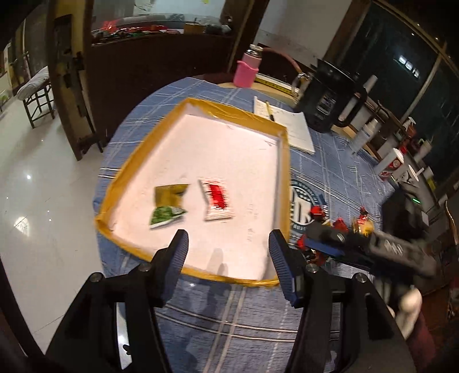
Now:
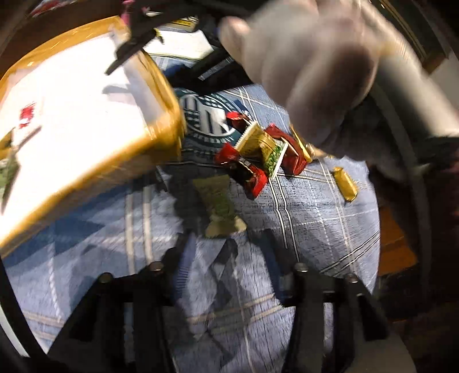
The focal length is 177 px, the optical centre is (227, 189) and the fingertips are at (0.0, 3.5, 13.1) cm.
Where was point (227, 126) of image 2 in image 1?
[309, 217]
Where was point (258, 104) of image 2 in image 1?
[335, 198]
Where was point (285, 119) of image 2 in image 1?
[352, 212]
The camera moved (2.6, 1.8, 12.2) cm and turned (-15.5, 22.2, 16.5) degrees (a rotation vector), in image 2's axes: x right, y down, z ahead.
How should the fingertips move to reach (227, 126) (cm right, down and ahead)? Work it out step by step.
Same point in image 1: (309, 217)
Lens distortion: too large to triangulate
Estimated depth ≈ 21.5 cm
Right of the camera ≈ -0.1 cm
Down from the camera ≈ -8.0 cm
From the fingertips = (right, down, depth) − fingertips = (-0.1, -8.0, 21.5) − (0.0, 3.5, 13.1) = (-0.1, -11.5, 8.4) cm
Would the fingertips close on that exact spot? no
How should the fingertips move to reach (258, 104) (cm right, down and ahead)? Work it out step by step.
Same point in image 1: (335, 198)
Lens distortion: too large to triangulate
Estimated depth ≈ 28.5 cm
Right of the camera ≈ 5.3 cm
Down from the camera ≈ -15.0 cm
From the fingertips = (right, down, depth) − fingertips = (5.3, -15.0, 28.5) − (0.0, 3.5, 13.1) = (5.3, -18.5, 15.4) cm
Would the fingertips close on that exact spot? no
